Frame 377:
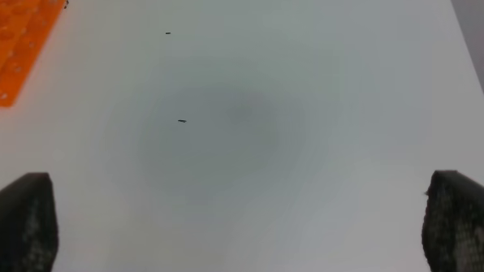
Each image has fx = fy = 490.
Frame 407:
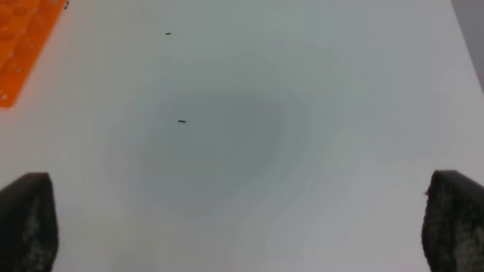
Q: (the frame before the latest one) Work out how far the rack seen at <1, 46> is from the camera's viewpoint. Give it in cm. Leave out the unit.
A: 44.7
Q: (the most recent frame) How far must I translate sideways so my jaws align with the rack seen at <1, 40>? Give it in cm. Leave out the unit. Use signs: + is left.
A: 20.9
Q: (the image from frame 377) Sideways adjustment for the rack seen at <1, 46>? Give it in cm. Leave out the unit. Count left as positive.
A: 20.3
